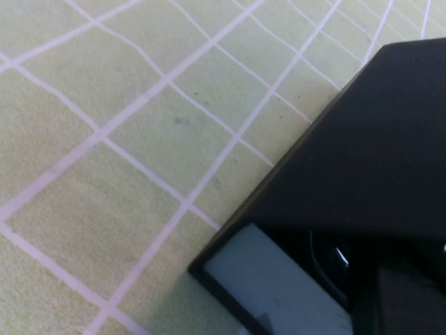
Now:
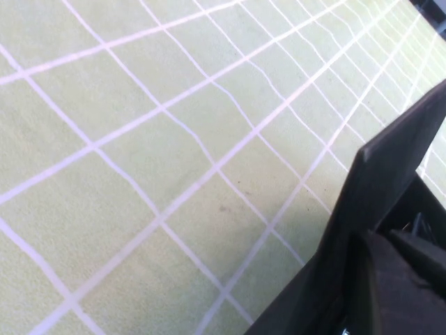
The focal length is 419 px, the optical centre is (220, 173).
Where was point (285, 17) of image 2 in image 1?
out of view
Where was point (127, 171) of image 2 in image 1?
[56, 86]
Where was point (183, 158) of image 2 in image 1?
[125, 71]
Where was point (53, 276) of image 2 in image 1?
out of view
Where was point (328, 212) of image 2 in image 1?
[305, 118]
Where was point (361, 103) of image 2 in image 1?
[336, 10]
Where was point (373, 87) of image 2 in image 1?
out of view
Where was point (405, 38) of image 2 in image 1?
out of view
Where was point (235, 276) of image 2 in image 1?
[198, 187]
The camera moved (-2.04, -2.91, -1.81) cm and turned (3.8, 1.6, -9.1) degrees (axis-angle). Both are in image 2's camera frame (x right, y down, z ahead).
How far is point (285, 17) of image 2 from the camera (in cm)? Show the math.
Match in image 1: out of view, so can't triangulate
Depth by eye ≈ 33.7 cm
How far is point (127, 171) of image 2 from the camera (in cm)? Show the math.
Match in image 1: (56, 86)
Lens distortion: small
Without the rotation = (56, 86) rotated by (-3.8, -1.6, 9.1) degrees = (58, 88)
Shift in y = 88 - 171 = -83 px
Pixels from centre = 88 - 173 = -85 px
Depth = (focal length * move down - pixels from centre * move ahead) / shift = (419 * (-2.91) - (-85) * (-1.81)) / (-83) = (-1219.29 - 153.85) / (-83) = -1373.14 / (-83) = 16.5 cm
